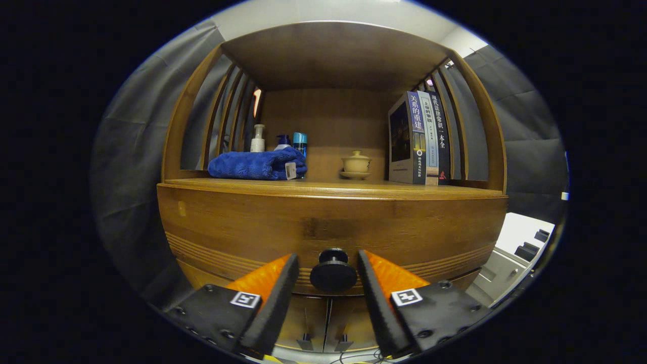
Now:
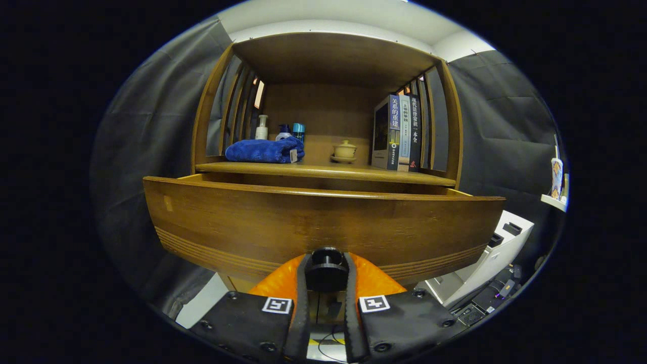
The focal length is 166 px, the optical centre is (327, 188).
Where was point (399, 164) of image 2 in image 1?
[427, 176]
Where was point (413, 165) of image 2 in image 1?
[442, 177]
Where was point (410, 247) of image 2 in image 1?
moved
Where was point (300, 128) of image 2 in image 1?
[302, 138]
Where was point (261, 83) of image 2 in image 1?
[257, 89]
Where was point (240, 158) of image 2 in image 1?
[223, 174]
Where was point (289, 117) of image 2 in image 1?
[290, 126]
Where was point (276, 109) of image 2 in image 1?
[275, 119]
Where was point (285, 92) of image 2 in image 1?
[284, 99]
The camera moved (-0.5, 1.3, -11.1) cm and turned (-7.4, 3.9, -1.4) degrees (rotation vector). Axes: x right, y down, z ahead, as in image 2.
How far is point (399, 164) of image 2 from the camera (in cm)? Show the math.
Same point in image 1: (427, 176)
Lens distortion: too large to triangulate
Estimated depth ≈ 42.2 cm
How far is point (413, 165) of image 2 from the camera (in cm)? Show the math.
Same point in image 1: (442, 177)
Lens distortion: too large to triangulate
Estimated depth ≈ 43.4 cm
